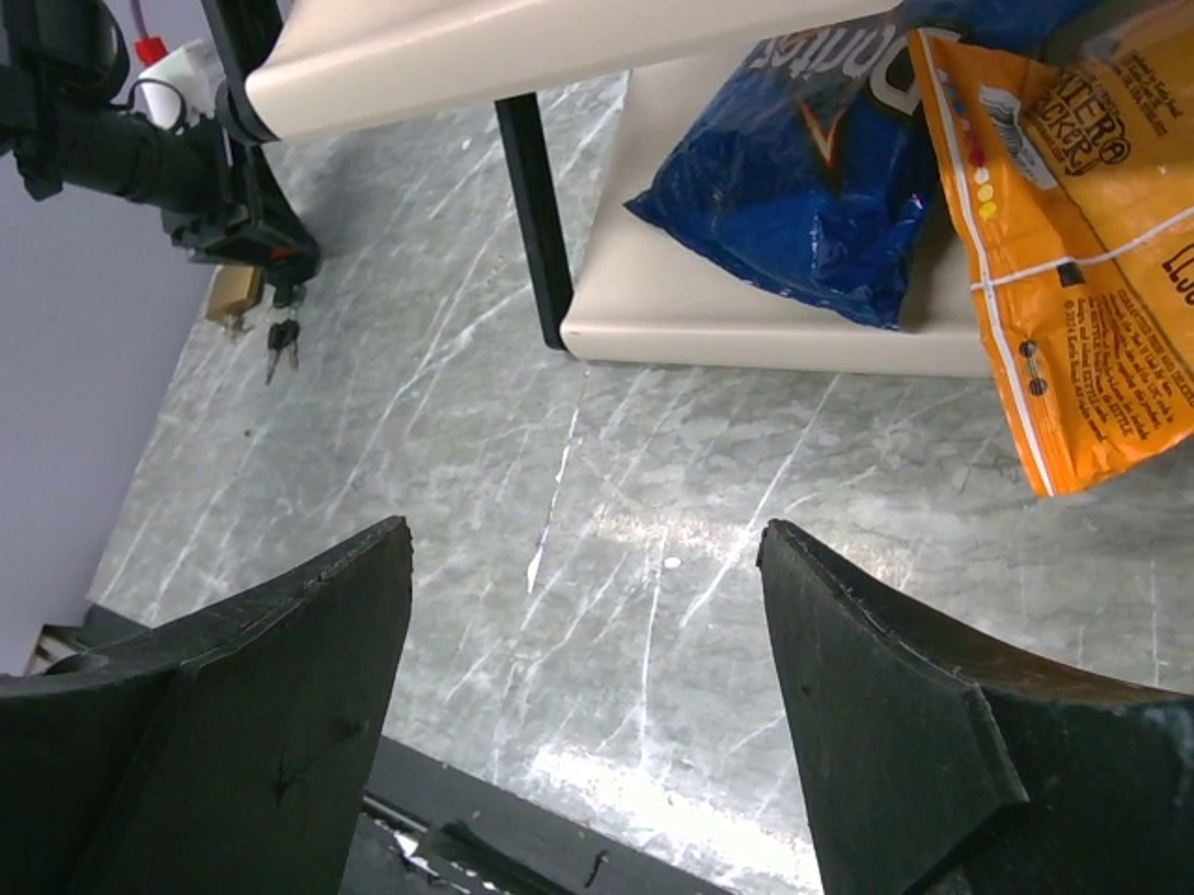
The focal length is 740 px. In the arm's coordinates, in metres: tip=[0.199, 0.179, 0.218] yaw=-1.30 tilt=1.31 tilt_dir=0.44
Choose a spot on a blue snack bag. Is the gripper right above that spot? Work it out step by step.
Blue snack bag: at (803, 181)
Going straight down, the gripper lands at: (863, 643)
Gap right in the image ≈ 0.018 m, ignoring height (the point only appears left of the landing spot because of the viewpoint)
Gap up in the image ≈ 0.183 m
Image right, in the arm's axes = (cos(yaw), sin(yaw)) = (cos(-1.30), sin(-1.30)) = (0.267, -0.964)
Image up, in the arm's axes = (-sin(yaw), cos(yaw)) = (0.964, 0.267)
Move = gap right × image right + gap up × image up = 0.018 × (0.267, -0.964) + 0.183 × (0.964, 0.267) = (0.181, 0.032) m
New position = tip + move = (0.199, 0.179) + (0.181, 0.032) = (0.380, 0.211) m
Length of the move = √(0.181² + 0.032²) = 0.184 m
Lined up (within 0.02 m)? 0.184 ≥ 0.02, so no
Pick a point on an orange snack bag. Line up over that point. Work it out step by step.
Orange snack bag: at (1068, 163)
Going straight down, the gripper lands at: (863, 643)
Gap right in the image ≈ 0.111 m
Gap up in the image ≈ 0.158 m
Image right, in the arm's axes = (cos(yaw), sin(yaw)) = (cos(-1.30), sin(-1.30)) = (0.267, -0.964)
Image up, in the arm's axes = (-sin(yaw), cos(yaw)) = (0.964, 0.267)
Move = gap right × image right + gap up × image up = 0.111 × (0.267, -0.964) + 0.158 × (0.964, 0.267) = (0.182, -0.065) m
New position = tip + move = (0.199, 0.179) + (0.182, -0.065) = (0.381, 0.114) m
Length of the move = √(0.182² + (-0.065)²) = 0.193 m
Lined up to begin with (within 0.02 m)? 0.193 ≥ 0.02, so no
